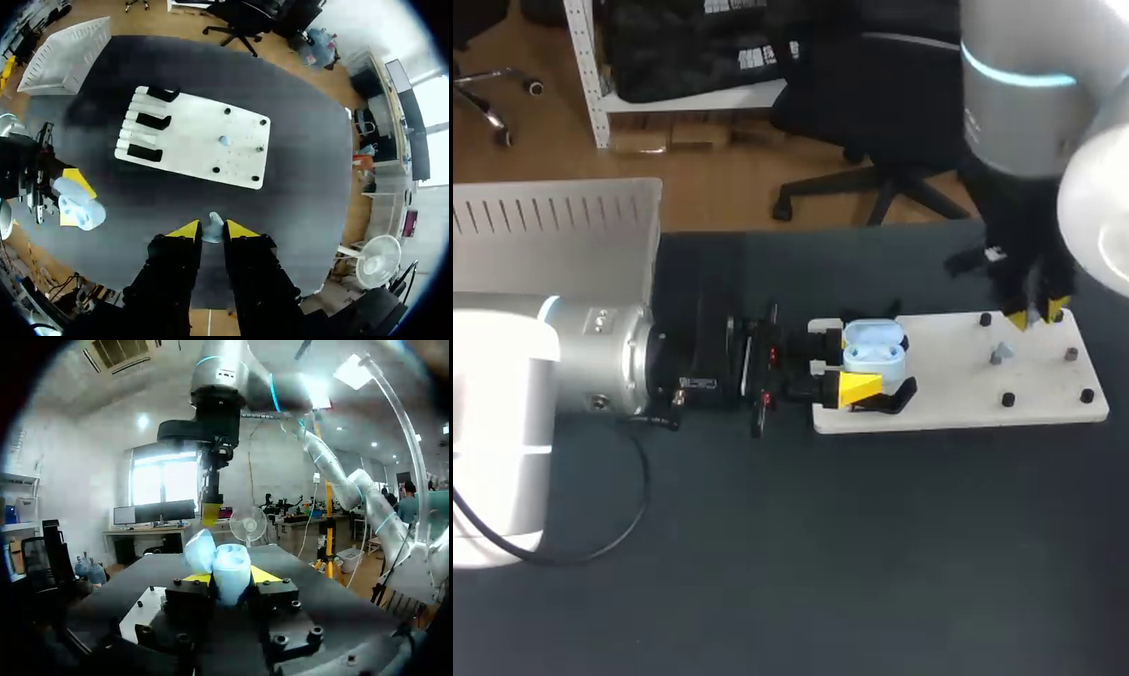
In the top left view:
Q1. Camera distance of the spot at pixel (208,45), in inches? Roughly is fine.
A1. 13 inches.

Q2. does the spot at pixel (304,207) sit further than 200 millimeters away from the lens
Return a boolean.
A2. True

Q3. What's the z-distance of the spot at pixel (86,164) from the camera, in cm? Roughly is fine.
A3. 23 centimeters.

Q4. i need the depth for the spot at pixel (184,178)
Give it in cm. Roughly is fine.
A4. 29 centimeters.

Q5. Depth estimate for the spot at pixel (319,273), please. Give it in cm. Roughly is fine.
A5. 36 centimeters.

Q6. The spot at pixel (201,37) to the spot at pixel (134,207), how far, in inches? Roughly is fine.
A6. 62 inches.

